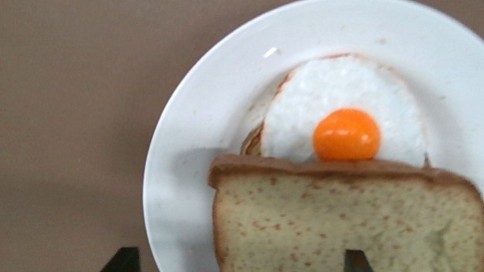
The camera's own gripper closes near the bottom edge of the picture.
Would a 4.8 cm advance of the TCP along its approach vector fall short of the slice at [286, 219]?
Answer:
No
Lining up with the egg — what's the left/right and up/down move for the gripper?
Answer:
Right: 5.0 cm; up: 6.1 cm
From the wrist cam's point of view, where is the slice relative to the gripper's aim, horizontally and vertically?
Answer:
Right: 1.9 cm; up: 0.7 cm
